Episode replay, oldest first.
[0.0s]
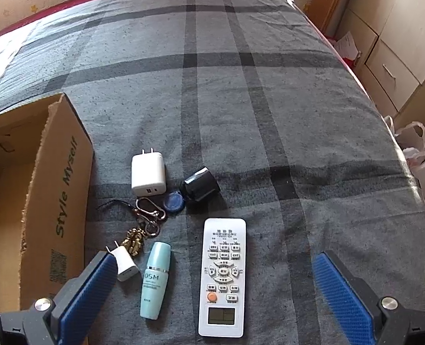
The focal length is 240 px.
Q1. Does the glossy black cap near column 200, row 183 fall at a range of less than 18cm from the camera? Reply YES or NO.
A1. NO.

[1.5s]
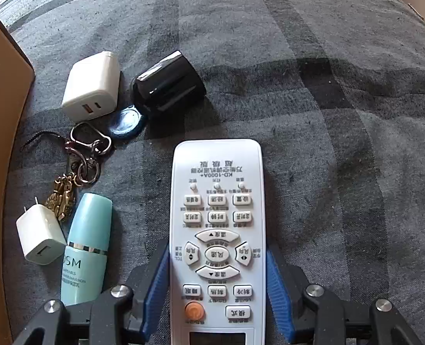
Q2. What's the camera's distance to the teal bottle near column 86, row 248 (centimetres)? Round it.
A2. Roughly 11cm.

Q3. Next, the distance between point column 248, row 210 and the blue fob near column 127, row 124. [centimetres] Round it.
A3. Roughly 10cm.

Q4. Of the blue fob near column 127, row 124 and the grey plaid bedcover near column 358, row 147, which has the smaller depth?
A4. The grey plaid bedcover.

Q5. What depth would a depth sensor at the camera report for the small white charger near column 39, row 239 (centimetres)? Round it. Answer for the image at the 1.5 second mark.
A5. Roughly 11cm.

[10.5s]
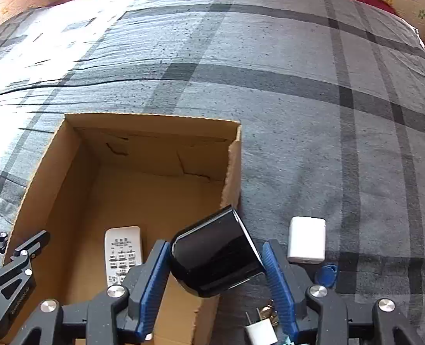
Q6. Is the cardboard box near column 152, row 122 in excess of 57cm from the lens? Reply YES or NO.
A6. NO.

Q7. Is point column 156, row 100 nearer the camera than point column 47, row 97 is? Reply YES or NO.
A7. YES.

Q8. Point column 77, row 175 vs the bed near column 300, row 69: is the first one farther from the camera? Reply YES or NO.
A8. NO.

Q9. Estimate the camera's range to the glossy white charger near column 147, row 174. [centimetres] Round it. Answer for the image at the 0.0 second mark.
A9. Roughly 29cm.

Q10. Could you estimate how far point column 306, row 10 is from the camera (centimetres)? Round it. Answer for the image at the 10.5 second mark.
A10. Roughly 51cm.

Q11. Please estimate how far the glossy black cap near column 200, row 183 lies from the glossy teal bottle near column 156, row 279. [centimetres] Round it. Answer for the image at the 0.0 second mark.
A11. Roughly 12cm.

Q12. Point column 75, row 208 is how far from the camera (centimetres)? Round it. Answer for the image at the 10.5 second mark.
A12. Roughly 29cm.

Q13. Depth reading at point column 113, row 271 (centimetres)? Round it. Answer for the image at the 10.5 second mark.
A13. Roughly 24cm.

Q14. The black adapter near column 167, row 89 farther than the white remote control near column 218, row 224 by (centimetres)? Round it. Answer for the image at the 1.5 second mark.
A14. Roughly 2cm.

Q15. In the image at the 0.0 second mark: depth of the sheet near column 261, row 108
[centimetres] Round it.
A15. Roughly 38cm.

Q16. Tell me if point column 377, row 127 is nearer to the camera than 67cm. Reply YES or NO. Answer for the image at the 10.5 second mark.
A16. YES.

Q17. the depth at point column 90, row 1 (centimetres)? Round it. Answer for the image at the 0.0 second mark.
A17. Roughly 66cm.

